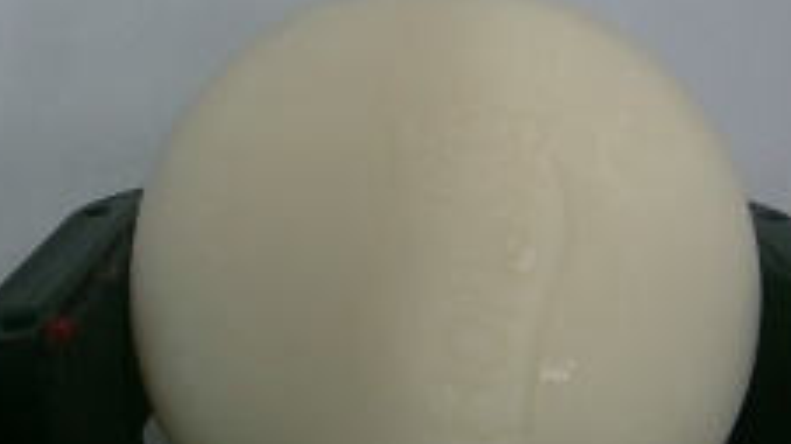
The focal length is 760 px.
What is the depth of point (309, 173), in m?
0.07
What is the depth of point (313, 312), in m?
0.07
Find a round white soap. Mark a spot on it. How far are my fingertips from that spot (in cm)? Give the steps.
Where the fingertips would meet: at (418, 267), depth ≈ 11.4 cm
Round white soap: at (449, 277), depth ≈ 6.6 cm
Ahead = object depth − fingertip depth = 6.6 − 11.4 = -4.8 cm
Right of the fingertips ≈ -0.1 cm
Down from the fingertips ≈ -0.2 cm
Straight-line distance = √(ahead² + right² + down²) = √((-4.8)² + (-0.1)² + (-0.2)²) = 4.8 cm
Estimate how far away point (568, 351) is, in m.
0.07
